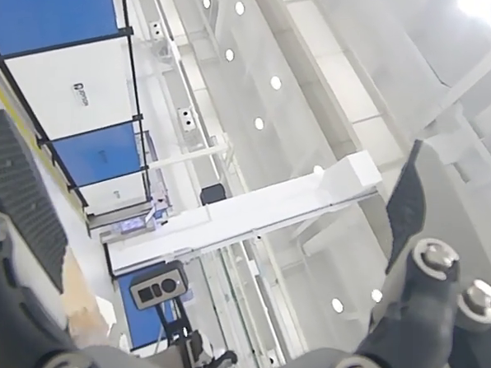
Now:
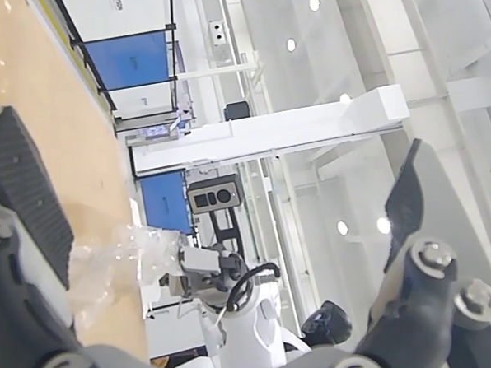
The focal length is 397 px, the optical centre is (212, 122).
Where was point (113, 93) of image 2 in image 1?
[84, 189]
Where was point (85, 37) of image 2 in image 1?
[52, 135]
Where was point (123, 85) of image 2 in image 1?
[94, 179]
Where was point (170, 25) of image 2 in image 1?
[137, 116]
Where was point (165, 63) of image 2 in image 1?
[135, 154]
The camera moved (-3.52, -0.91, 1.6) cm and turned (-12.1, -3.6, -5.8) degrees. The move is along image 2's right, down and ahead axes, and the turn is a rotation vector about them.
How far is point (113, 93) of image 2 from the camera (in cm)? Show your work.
Match in image 1: (84, 189)
Lens distortion: small
With the camera's turn undone = (84, 189) rotated by (12.1, 3.6, 5.8) degrees = (110, 93)
Disparity in x = 110 - 113 = -3 px, too small to triangulate
Estimated depth ≈ 502.6 cm
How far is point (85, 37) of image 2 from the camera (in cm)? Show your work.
Match in image 1: (52, 135)
Lens distortion: small
With the camera's turn undone = (52, 135) rotated by (12.1, 3.6, 5.8) degrees = (81, 36)
Disparity in x = 81 - 85 = -4 px, too small to triangulate
Estimated depth ≈ 388.1 cm
